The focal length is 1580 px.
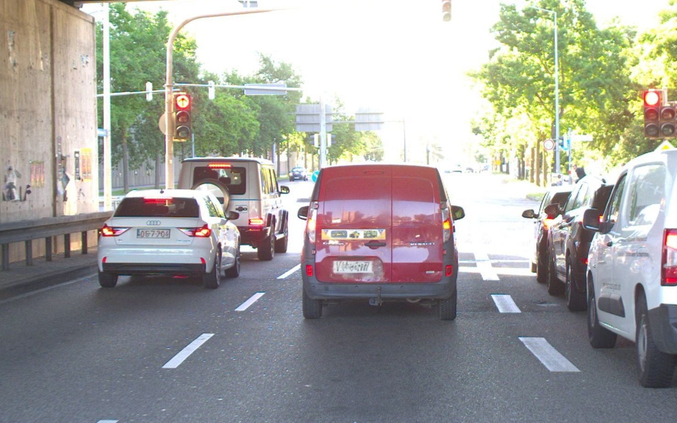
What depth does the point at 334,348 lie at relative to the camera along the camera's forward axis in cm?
1509

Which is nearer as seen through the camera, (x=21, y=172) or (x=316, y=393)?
(x=316, y=393)

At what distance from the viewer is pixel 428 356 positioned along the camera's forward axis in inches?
570

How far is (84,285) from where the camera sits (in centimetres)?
2326

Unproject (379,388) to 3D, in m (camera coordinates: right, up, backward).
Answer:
(0.32, -1.36, -12.21)

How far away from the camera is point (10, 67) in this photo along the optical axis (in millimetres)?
25328

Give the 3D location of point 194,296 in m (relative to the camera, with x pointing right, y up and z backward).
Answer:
(-1.98, -1.16, -21.71)

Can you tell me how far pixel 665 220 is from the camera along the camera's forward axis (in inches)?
471

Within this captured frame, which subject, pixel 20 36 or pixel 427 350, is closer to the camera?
pixel 427 350

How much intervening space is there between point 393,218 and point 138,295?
5.45 m

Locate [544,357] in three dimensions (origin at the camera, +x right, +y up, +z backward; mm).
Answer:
(1881, -1326, -14440)

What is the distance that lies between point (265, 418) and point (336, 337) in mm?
5701

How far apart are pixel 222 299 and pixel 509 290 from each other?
14.6 feet

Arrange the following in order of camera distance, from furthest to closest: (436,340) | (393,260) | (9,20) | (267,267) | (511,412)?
(267,267) > (9,20) > (393,260) > (436,340) > (511,412)

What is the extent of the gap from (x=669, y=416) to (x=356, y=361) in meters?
3.77

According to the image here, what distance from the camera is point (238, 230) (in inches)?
938

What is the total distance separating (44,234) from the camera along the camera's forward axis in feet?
79.5

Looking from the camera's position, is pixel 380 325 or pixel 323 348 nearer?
pixel 323 348

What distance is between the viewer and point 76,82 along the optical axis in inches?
1177

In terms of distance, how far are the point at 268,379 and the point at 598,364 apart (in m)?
3.11

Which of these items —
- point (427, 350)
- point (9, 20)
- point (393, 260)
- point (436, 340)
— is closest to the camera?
point (427, 350)

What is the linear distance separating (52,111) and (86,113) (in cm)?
275

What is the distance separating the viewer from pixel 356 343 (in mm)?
15500
